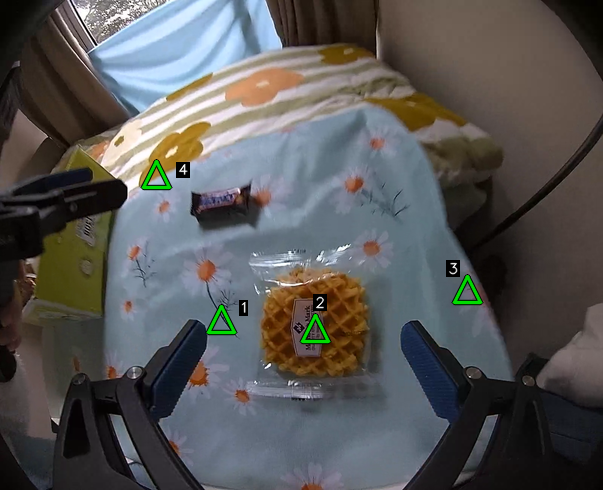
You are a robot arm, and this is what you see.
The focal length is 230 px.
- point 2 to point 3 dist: 106 mm
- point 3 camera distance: 121 mm
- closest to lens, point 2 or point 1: Point 2
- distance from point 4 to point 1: 620 mm
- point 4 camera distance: 583 mm
